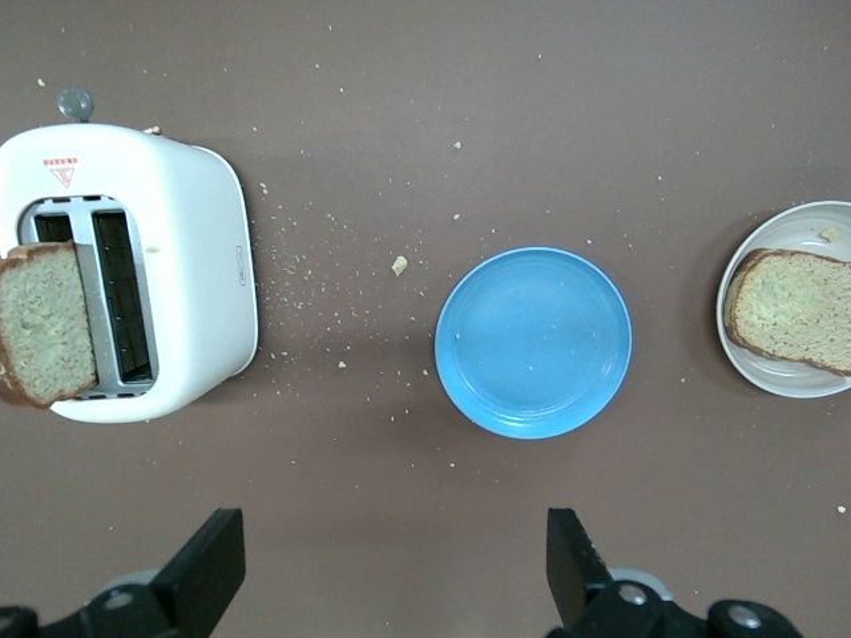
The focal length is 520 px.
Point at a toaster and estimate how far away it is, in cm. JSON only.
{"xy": [149, 205], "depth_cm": 36.0}
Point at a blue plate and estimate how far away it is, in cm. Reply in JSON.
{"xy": [533, 339], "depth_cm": 53.4}
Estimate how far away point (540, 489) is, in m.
0.571
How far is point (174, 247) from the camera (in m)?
0.371
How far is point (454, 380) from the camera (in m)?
0.531
